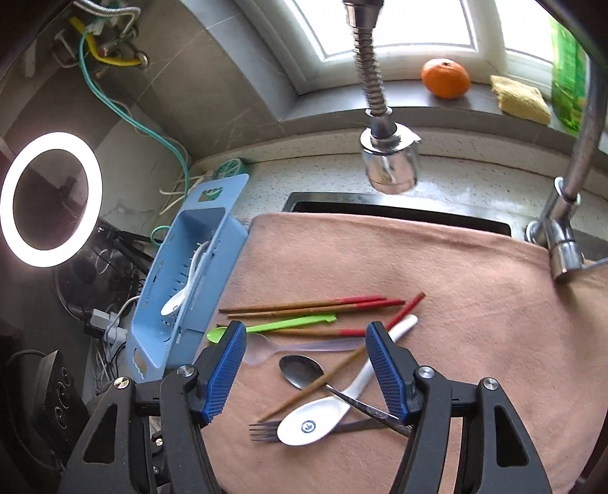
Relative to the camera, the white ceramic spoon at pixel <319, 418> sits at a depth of 18.6 cm.
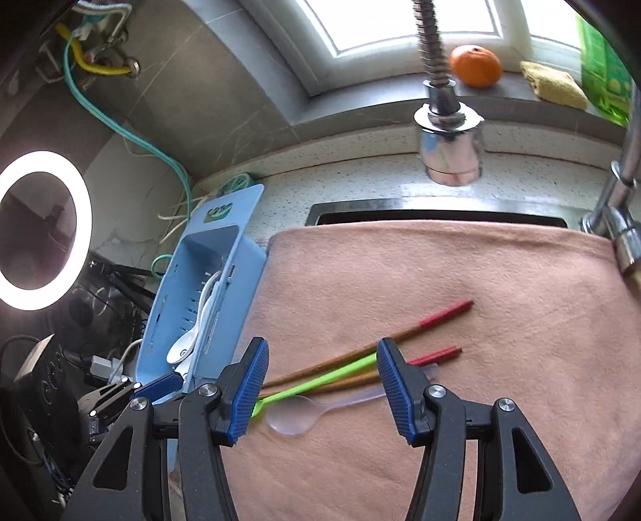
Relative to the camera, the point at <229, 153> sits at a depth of 44.0 cm.
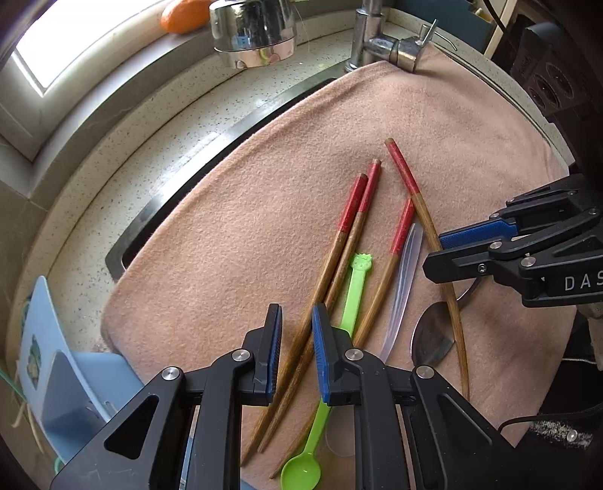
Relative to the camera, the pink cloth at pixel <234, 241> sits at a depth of 14.3 cm.
